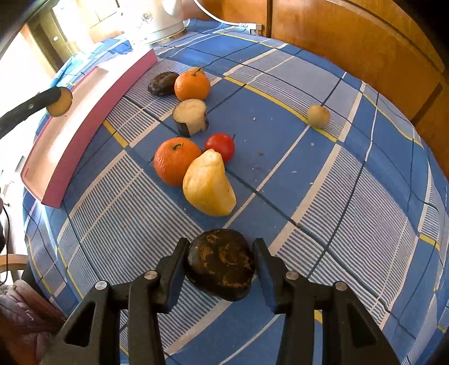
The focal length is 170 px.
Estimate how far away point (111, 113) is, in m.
0.190
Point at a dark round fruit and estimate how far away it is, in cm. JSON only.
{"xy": [221, 262], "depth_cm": 9.3}
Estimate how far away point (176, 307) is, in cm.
11.2
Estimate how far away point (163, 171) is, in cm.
12.5
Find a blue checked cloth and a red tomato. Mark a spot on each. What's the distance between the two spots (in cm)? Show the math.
Blue checked cloth: pixel (350, 196), depth ≈ 13.2 cm
Red tomato: pixel (219, 146), depth ≈ 13.6 cm
Difference across the image ≈ 13.3 cm
Depth difference = 13.6 - 13.2 = 0.4 cm
Distance = √(difference across the image² + depth difference²) = √(13.3² + 0.4²) = 13.3 cm
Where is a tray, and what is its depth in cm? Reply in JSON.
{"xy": [84, 123], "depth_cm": 15.1}
